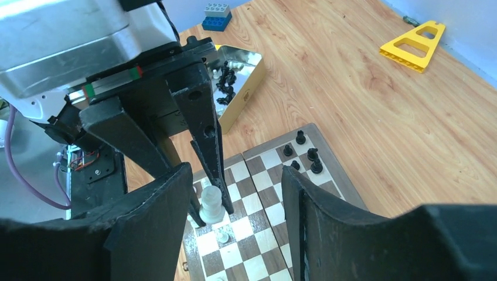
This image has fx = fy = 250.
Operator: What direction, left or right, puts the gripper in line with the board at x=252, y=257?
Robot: right
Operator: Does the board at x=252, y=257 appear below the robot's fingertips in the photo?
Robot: yes
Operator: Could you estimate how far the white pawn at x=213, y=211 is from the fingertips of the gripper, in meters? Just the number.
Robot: 0.048
